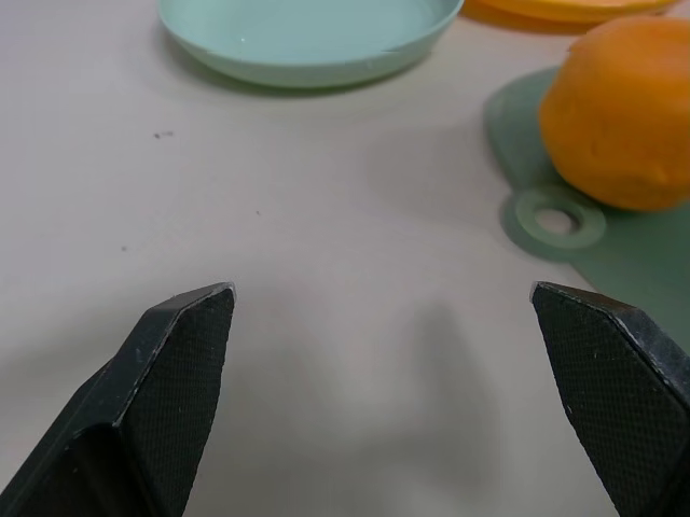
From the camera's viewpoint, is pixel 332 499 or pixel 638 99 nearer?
pixel 332 499

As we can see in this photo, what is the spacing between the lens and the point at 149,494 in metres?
0.061

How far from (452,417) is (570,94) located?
0.118 meters

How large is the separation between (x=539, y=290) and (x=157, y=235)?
143 millimetres

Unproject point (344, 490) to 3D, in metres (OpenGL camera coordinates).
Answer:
(0.000, -0.059, -0.107)

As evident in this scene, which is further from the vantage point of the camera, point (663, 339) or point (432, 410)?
point (432, 410)

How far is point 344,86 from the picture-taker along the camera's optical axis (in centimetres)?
23.6

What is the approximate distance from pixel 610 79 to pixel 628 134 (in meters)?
0.019

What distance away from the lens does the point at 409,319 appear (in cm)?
14.3

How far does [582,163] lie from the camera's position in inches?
5.97

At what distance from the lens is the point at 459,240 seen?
0.546 ft

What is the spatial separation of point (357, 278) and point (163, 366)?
95 mm

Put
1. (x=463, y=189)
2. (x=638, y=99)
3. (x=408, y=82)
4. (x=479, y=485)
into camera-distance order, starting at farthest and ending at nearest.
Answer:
1. (x=408, y=82)
2. (x=463, y=189)
3. (x=638, y=99)
4. (x=479, y=485)

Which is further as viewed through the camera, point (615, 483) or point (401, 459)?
point (401, 459)

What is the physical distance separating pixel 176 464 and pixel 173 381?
0.013 meters

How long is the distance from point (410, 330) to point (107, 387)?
0.319 feet

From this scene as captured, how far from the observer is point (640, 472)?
0.065 meters

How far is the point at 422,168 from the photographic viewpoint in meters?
0.193

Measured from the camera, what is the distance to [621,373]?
0.227 ft

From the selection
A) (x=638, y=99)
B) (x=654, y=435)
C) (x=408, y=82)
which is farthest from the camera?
(x=408, y=82)

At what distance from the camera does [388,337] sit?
0.455 feet

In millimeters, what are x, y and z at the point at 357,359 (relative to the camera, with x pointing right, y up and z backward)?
(4, -31, -134)

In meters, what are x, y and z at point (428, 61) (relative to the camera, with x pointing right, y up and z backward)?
(0.050, 0.118, -0.251)
